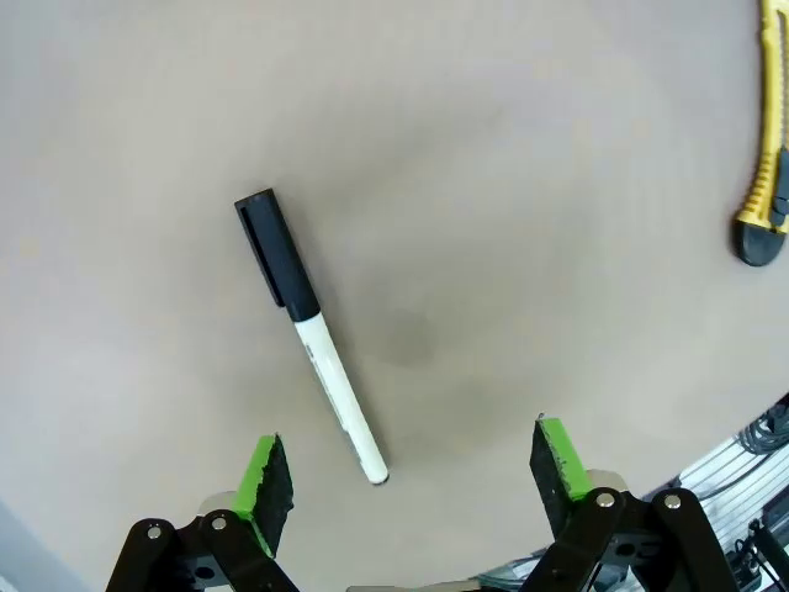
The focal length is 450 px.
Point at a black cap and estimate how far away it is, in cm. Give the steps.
Pixel: (275, 252)
Opposite edges: (253, 196), (303, 319)
Apparent size = √((303 - 253)² + (319 - 196)²) = 133 px
Real size ≈ 5.0 cm
Distance = focal length · real size / apparent size = 450 · 5.0 / 133 = 16.9 cm
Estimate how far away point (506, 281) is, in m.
0.174
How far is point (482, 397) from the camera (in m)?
0.191
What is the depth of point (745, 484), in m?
0.416
